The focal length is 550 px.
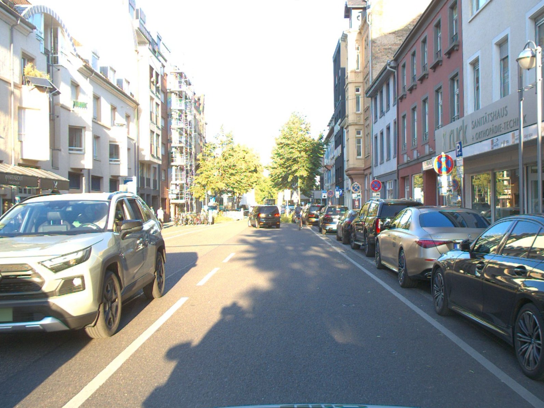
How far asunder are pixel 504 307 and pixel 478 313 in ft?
3.08

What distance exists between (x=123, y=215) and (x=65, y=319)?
248cm

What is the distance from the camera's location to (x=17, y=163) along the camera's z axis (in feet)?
90.3

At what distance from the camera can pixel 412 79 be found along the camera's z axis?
2897 cm

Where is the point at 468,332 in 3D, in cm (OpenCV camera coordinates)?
(238, 148, 657)

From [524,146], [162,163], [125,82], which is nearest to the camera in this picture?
[524,146]

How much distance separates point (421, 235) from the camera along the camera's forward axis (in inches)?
384

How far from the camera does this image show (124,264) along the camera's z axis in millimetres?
6804

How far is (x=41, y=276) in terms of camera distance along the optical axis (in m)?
5.53

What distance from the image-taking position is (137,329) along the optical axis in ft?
22.0

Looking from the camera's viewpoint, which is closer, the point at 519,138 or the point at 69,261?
the point at 69,261

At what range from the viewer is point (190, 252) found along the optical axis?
18536 millimetres

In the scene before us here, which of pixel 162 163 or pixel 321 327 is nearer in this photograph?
pixel 321 327

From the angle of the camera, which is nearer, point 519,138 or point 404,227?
point 404,227

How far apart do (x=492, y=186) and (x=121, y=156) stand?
32.3 metres

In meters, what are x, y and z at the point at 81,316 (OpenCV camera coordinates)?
(-1.94, 1.09, 5.69)

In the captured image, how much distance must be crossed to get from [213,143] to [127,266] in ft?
199

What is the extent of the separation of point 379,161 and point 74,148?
20416 mm

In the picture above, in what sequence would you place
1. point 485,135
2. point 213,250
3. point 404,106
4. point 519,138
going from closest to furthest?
1. point 519,138
2. point 485,135
3. point 213,250
4. point 404,106

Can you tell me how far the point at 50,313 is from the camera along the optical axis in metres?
5.48

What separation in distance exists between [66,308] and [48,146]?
25.5 metres

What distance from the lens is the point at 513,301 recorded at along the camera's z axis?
529cm

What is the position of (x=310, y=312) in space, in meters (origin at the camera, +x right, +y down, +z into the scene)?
(0.54, 1.46, 7.73)
